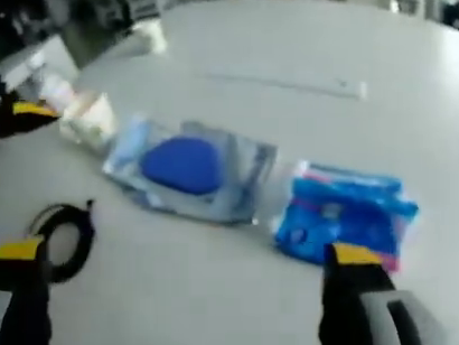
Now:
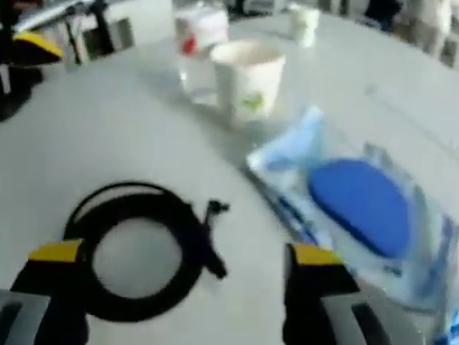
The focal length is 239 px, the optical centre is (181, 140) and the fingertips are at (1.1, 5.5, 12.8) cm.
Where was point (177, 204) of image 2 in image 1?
[74, 210]
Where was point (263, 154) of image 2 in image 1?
[110, 161]
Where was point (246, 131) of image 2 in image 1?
[104, 149]
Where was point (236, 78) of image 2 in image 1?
[80, 125]
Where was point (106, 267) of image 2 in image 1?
[50, 254]
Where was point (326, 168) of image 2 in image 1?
[152, 152]
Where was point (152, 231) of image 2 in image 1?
[66, 228]
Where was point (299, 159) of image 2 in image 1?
[134, 155]
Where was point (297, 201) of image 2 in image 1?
[134, 182]
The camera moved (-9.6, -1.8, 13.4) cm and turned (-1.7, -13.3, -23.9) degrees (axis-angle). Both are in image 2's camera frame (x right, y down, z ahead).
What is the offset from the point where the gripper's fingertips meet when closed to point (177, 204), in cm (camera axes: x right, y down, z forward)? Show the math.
Match in image 1: (74, 210)
Lens distortion: too large to triangulate
Depth: about 17.4 cm
Right of the camera = (x - centre x) * depth / focal length = (177 - 181) * 17.4 / 239 = -0.3 cm
Down from the camera = (y - centre y) * depth / focal length = (204 - 140) * 17.4 / 239 = 4.7 cm
Offset = (right, down, depth) - fingertips = (-0.3, 4.7, 17.4) - (1.1, 5.5, 12.8) = (-1.4, -0.8, 4.6) cm
Between the fingers? no
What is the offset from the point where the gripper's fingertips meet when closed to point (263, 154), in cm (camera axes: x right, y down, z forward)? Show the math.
Match in image 1: (110, 161)
Lens distortion: too large to triangulate
Depth: about 19.5 cm
Right of the camera: about 7.0 cm
Down from the camera: about 1.2 cm
Offset = (right, down, depth) - fingertips = (7.0, 1.2, 19.5) - (1.1, 5.5, 12.8) = (5.9, -4.3, 6.7) cm
Between the fingers? no
